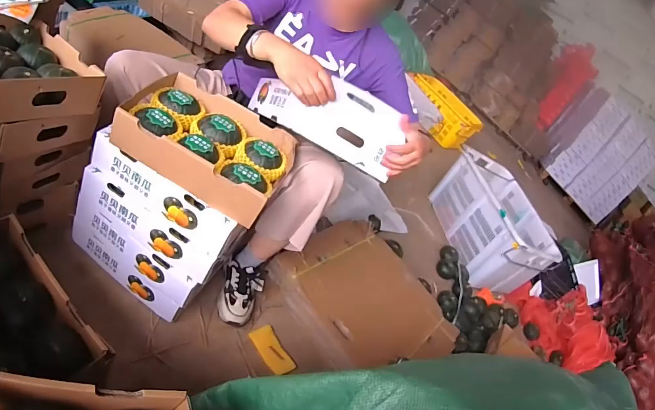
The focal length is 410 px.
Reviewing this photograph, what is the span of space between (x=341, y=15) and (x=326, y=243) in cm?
69.1

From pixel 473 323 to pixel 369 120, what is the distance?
3.480 feet

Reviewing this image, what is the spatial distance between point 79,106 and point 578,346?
2.215 meters

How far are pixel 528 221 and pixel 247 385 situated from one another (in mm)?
1848

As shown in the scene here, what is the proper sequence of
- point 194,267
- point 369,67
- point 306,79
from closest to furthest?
point 306,79 < point 194,267 < point 369,67

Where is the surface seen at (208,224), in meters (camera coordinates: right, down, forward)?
(-0.229, 0.037, 0.756)

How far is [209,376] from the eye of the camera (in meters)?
0.847

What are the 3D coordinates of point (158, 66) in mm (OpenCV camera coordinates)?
(-406, -343, 890)

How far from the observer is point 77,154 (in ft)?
2.493

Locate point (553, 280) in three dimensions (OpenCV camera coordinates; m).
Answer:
(1.177, 0.375, 1.829)

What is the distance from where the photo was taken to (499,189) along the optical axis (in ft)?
6.457

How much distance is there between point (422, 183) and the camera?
6.852 feet

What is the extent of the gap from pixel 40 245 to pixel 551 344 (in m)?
2.131

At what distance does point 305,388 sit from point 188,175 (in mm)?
434

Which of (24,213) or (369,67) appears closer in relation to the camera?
(24,213)

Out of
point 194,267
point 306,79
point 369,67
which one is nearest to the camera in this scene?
point 306,79

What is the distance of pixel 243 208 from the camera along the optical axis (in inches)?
28.75

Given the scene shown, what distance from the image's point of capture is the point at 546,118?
4023 millimetres

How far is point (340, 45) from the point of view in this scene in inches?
37.28

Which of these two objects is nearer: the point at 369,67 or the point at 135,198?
the point at 135,198

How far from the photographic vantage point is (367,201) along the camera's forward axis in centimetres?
164.1

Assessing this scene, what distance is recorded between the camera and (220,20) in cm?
75.6
